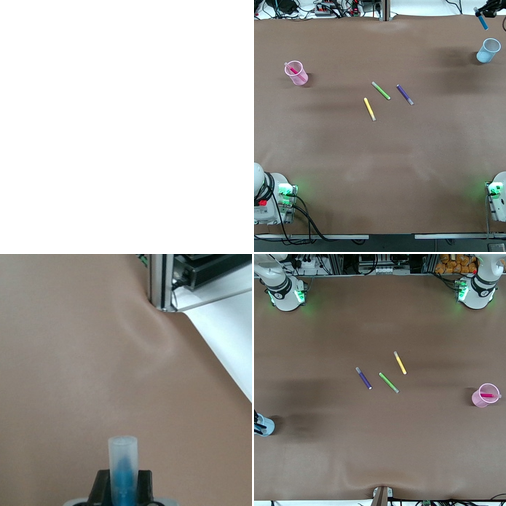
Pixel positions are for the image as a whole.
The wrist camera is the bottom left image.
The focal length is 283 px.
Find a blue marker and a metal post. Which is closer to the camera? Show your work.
Blue marker: pixel (123, 473), depth ≈ 14.4 cm
Metal post: pixel (159, 258), depth ≈ 53.5 cm
Comparison: 14.4 < 53.5
Closer: blue marker
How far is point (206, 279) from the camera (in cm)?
67.5
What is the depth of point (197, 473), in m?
0.410
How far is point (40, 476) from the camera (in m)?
0.414
